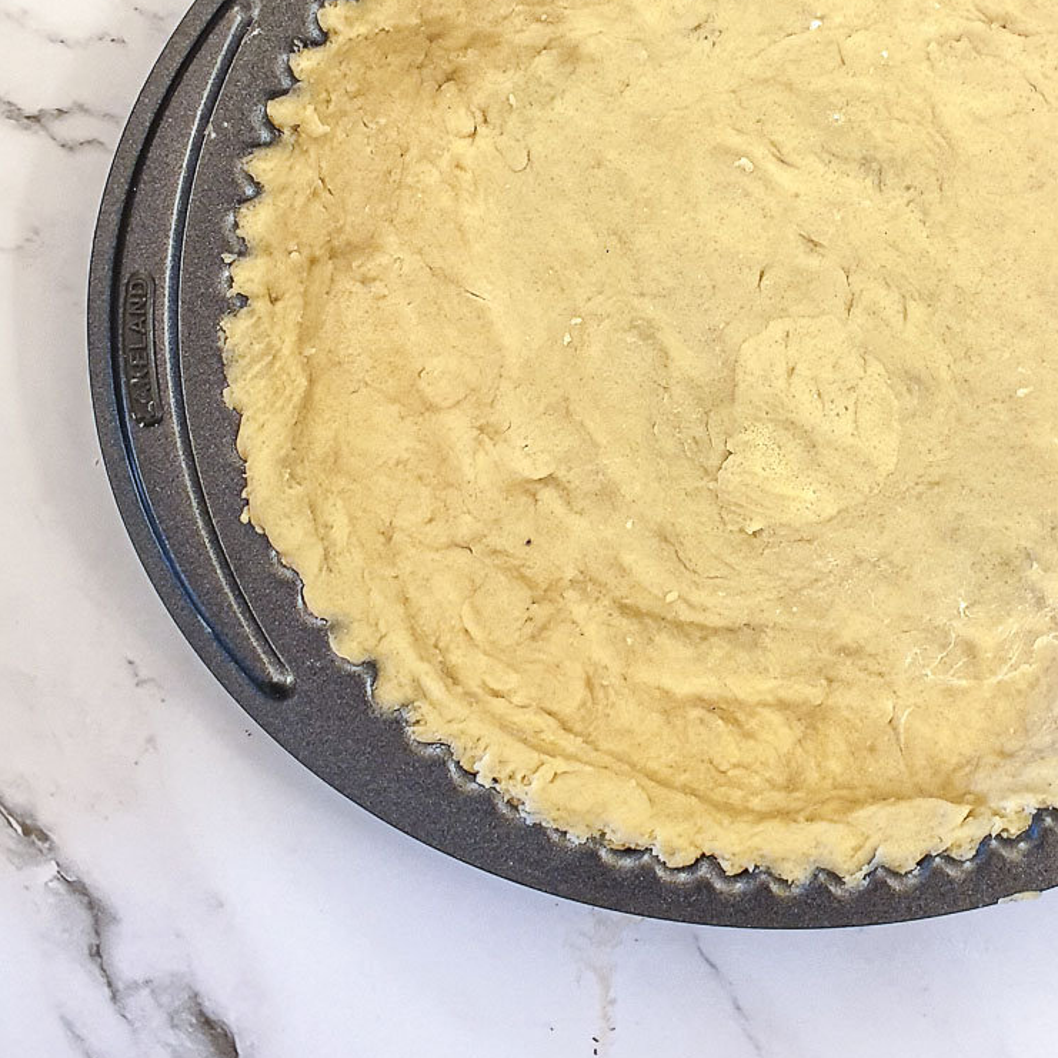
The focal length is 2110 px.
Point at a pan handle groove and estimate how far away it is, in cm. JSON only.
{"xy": [159, 341], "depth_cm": 45.7}
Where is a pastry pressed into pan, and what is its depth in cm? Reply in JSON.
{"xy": [798, 321], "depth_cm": 48.2}
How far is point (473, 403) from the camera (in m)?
0.481
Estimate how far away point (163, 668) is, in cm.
50.1
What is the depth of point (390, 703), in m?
0.454
